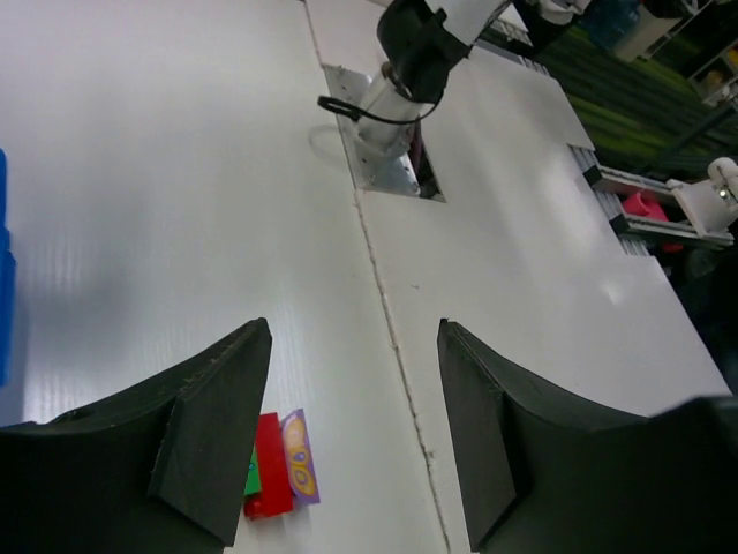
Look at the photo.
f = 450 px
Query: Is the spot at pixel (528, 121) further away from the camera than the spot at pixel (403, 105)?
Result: yes
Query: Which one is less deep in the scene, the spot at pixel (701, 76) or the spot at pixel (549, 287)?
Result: the spot at pixel (549, 287)
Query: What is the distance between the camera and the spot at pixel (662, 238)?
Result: 32.4 inches
